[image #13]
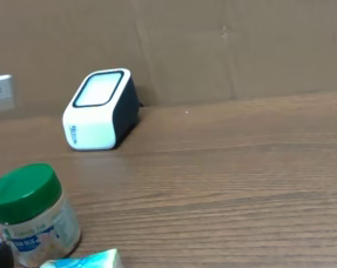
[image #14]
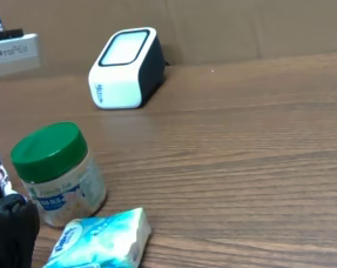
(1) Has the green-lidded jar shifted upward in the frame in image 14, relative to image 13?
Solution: yes
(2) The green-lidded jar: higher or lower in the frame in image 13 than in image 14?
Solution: lower
